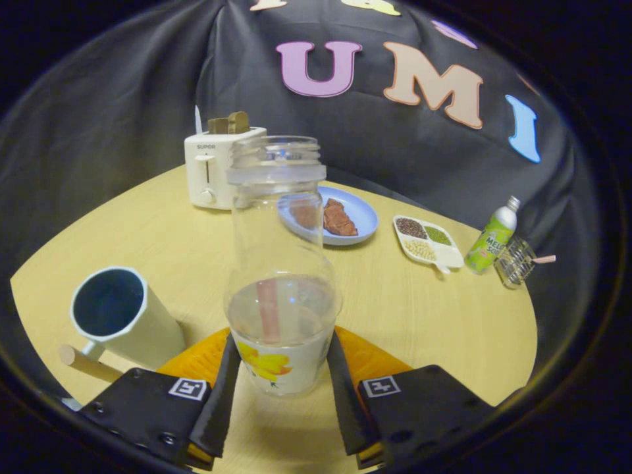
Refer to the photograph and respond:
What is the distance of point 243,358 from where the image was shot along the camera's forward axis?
104 millimetres

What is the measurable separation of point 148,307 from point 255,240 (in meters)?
0.11

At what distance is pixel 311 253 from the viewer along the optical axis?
0.09 metres

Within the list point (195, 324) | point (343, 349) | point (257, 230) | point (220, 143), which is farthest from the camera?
point (220, 143)

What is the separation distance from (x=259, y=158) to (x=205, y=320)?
23.0 centimetres

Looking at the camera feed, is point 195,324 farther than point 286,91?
No

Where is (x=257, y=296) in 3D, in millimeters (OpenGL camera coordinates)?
(-25, -30, -87)

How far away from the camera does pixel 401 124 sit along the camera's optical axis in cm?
55.3

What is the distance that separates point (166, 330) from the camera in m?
0.13

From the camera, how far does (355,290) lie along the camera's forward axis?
29.2 cm

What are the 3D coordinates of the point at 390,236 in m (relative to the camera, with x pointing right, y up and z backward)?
(0.148, 0.003, -0.408)

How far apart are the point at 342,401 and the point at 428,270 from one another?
0.34 m

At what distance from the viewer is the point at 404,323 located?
255 millimetres

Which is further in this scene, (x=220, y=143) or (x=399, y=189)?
(x=399, y=189)

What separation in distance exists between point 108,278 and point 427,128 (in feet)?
2.64

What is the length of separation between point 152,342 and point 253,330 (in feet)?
0.36

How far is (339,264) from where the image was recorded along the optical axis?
1.076ft

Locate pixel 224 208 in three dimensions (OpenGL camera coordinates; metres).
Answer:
(-0.179, 0.066, -0.393)

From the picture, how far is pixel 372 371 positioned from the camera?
0.08 metres

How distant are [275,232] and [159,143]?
86.5 cm

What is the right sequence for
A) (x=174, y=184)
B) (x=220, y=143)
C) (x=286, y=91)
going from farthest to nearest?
(x=286, y=91), (x=174, y=184), (x=220, y=143)

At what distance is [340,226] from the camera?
1.245ft

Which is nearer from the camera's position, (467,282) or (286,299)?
(286,299)
